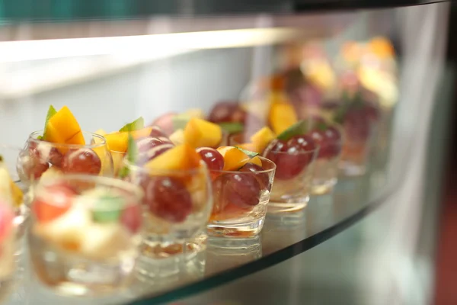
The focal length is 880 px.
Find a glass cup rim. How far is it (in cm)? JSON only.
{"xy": [97, 179], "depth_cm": 46.7}
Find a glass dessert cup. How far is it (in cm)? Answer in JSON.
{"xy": [84, 234], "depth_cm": 44.3}
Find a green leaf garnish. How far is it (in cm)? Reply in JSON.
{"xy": [129, 156], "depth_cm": 50.1}
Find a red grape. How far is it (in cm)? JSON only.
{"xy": [167, 198], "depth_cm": 47.8}
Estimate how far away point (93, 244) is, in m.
0.445
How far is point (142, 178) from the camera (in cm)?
48.1
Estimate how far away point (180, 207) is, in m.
0.485
